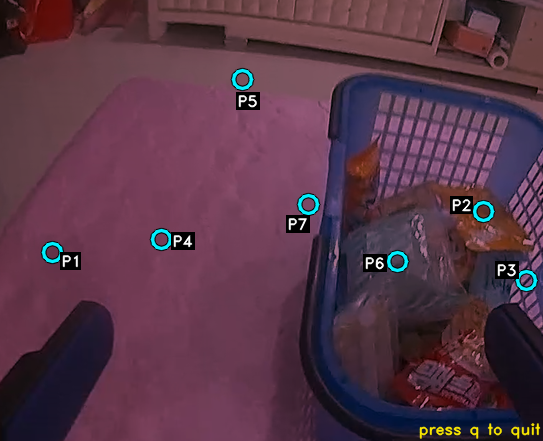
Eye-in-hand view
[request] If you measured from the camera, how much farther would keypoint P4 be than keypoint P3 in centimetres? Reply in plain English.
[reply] It's 7.6 cm farther away.
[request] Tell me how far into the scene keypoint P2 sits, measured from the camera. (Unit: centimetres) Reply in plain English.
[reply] I'd say 31.3 cm.
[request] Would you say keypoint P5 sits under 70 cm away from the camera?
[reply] no
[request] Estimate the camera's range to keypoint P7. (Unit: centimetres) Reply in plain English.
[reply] The depth is 39.6 cm.
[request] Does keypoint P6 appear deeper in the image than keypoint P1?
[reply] no
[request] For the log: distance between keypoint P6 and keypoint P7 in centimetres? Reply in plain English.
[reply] I'd say 15.2 cm.
